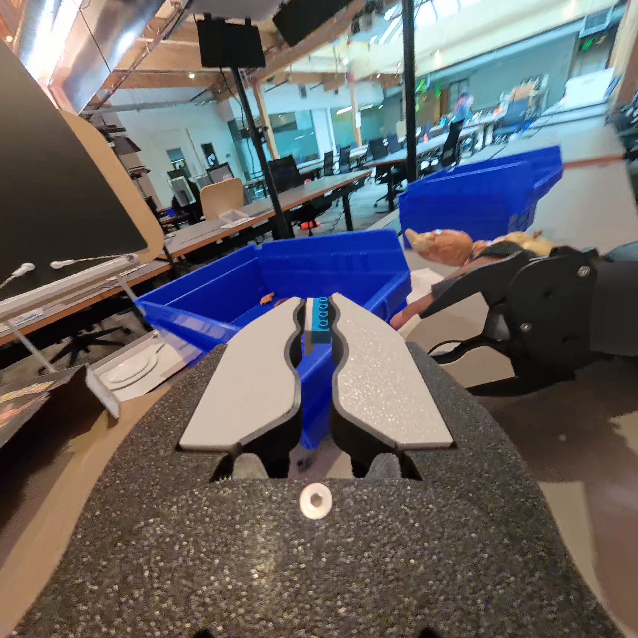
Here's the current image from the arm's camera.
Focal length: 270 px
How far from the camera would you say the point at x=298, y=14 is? Approximately 0.589 m.
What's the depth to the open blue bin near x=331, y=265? Approximately 0.375 m.
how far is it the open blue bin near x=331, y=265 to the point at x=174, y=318 Approximately 0.208 m.
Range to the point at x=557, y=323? Approximately 0.164 m.
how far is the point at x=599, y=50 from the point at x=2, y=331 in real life Approximately 8.277 m.
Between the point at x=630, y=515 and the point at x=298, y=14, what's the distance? Approximately 0.933 m.
